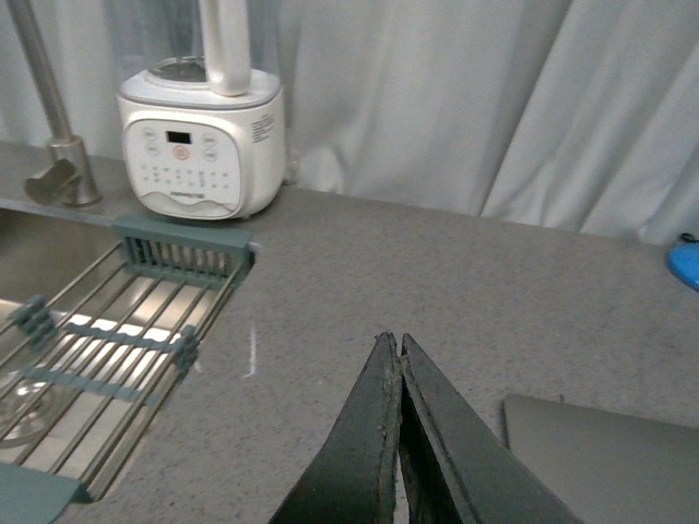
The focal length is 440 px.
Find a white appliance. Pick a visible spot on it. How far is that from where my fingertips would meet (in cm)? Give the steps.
Where the fingertips would meet: pixel (393, 347), depth ≈ 10.2 cm
White appliance: pixel (201, 142), depth ≈ 52.4 cm
Ahead = object depth - fingertip depth = 52.4 - 10.2 = 42.2 cm
Right of the fingertips ≈ -18.8 cm
Down from the fingertips ≈ -17.0 cm
Total distance = √(ahead² + right² + down²) = √(42.2² + (-18.8)² + (-17.0)²) = 49.2 cm
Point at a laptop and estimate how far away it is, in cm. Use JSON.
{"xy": [611, 459], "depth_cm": 36.0}
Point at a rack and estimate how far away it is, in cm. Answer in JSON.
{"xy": [98, 349], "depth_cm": 51.2}
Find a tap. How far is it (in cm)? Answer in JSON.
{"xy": [56, 131], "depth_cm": 57.3}
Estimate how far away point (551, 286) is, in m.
0.56
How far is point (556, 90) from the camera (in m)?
0.57
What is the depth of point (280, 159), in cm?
62.9
